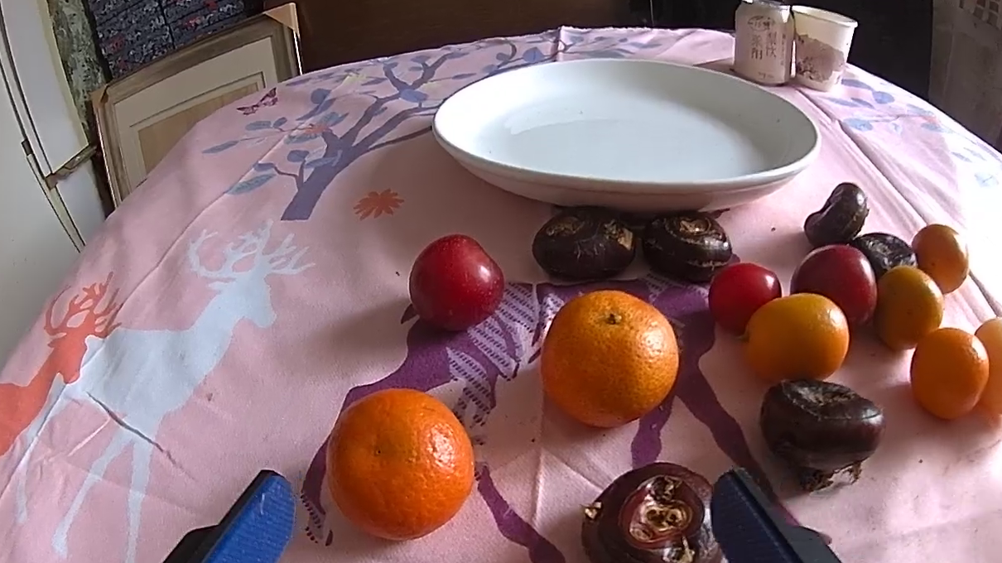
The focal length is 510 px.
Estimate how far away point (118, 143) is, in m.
1.04
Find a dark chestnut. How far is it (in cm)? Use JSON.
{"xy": [647, 539], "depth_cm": 12.2}
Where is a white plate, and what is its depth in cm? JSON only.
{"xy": [638, 135], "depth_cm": 33.0}
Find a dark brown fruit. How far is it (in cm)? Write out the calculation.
Location: (583, 243)
Opposite edges: (532, 244), (636, 244)
Apparent span = 636 - 532 = 104 px
Actual span ≈ 4.7 cm
Distance = focal length × actual span / apparent span = 510 × 4.7 / 104 = 23.0 cm
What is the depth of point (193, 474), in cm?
17.4
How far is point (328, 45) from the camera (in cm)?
106.7
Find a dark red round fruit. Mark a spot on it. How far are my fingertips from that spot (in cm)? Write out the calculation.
Where the fingertips would meet: pixel (500, 467), depth ≈ 13.1 cm
Dark red round fruit: pixel (455, 277), depth ≈ 19.8 cm
Ahead = object depth - fingertip depth = 19.8 - 13.1 = 6.7 cm
Right of the fingertips ≈ -1.8 cm
Down from the fingertips ≈ -5.7 cm
Straight-line distance = √(ahead² + right² + down²) = √(6.7² + (-1.8)² + (-5.7)²) = 9.0 cm
